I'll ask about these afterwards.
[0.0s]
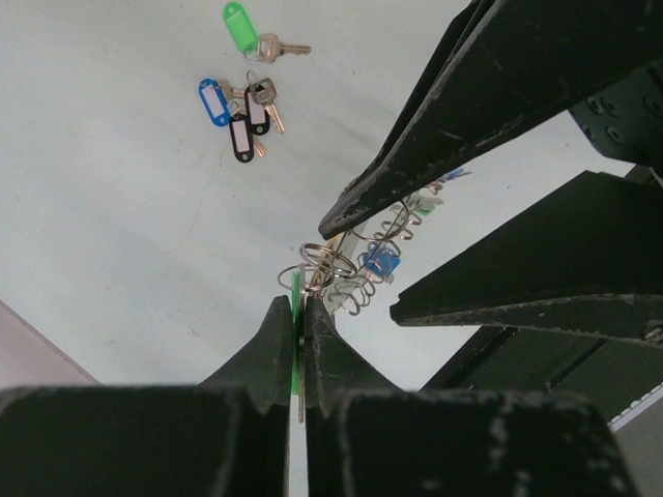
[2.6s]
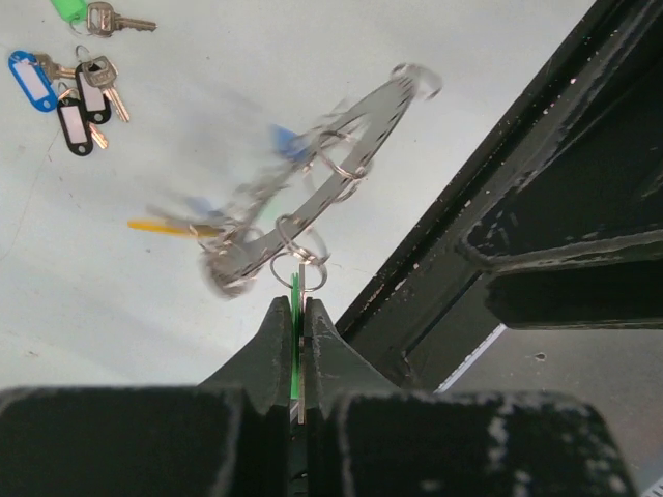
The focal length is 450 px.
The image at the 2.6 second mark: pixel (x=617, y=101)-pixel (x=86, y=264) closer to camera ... Pixel (x=617, y=101).
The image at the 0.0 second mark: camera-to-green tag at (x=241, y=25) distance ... 0.415 m.
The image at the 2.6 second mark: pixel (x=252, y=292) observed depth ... 0.439 m.
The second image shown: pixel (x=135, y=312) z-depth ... 0.431 m.
